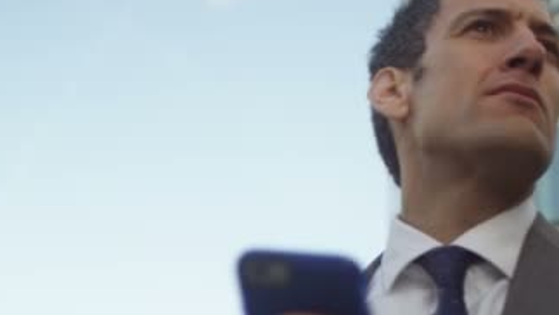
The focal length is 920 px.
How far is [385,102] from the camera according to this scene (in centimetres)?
297

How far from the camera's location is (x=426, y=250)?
238 centimetres

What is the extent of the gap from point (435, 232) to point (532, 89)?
0.46 meters

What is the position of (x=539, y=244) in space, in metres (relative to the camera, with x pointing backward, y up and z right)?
(-2.25, -0.22, 0.64)

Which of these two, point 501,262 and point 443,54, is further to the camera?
point 443,54

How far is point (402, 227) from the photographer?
100 inches

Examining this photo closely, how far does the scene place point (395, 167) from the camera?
10.4 ft

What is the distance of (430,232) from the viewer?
252 centimetres

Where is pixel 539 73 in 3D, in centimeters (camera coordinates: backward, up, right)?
(-250, 23, 71)

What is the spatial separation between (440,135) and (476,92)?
0.50 feet

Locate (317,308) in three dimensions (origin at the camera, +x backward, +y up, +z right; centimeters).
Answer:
(-112, -18, 5)

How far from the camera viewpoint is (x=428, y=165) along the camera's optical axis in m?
2.57

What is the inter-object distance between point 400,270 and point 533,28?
2.85 ft

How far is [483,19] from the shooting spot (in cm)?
272

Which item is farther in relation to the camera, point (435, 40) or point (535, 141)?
point (435, 40)

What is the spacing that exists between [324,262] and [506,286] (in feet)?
3.87

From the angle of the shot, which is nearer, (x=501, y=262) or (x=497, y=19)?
(x=501, y=262)

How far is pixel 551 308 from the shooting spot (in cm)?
197

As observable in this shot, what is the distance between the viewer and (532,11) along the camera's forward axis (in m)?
2.74

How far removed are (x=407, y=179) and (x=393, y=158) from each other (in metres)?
0.46

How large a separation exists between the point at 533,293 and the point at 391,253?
54 cm
